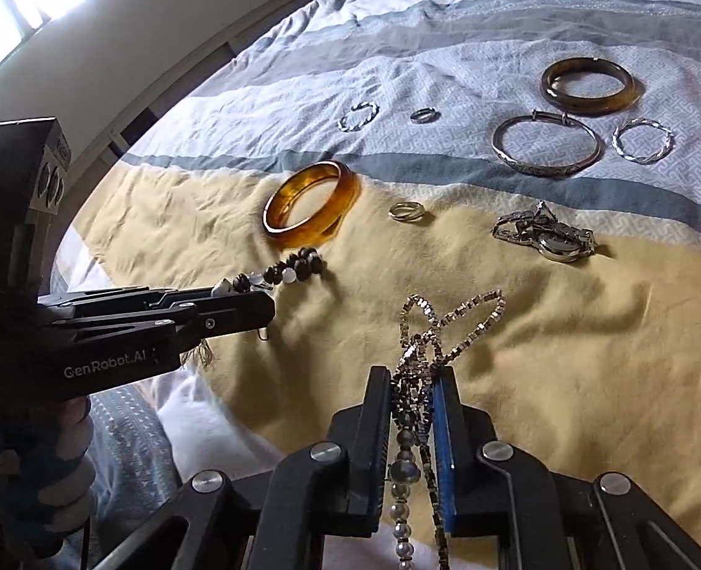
proximity winner the surface at (606,38) vs the surface at (371,346):
the surface at (371,346)
closest to lens, the surface at (186,468) or the surface at (483,467):
the surface at (483,467)
direct distance the surface at (250,357)–the surface at (606,38):
0.39 metres
lens-to-surface at (548,490) distance:
0.06 metres
